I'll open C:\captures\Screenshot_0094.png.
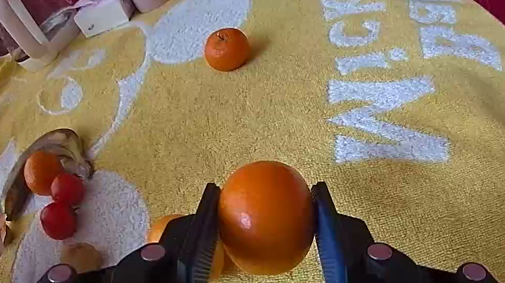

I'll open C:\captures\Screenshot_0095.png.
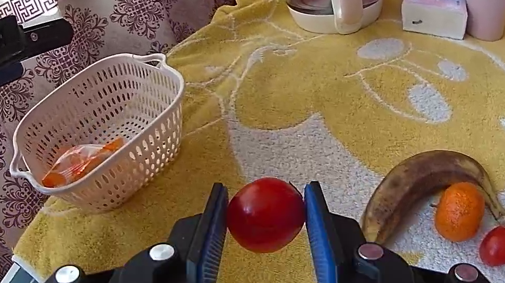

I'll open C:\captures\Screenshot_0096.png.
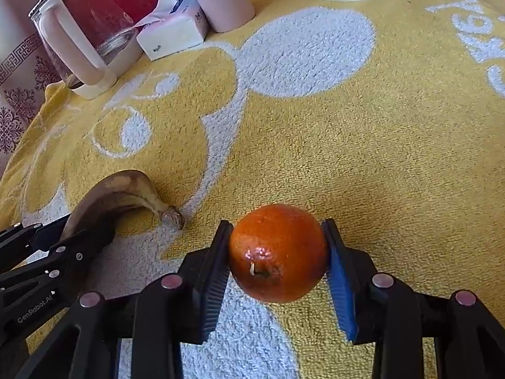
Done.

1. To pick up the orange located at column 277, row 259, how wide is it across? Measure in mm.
I'd say 37 mm.
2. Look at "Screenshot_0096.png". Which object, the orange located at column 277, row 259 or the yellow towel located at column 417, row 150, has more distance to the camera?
The yellow towel is the farther one.
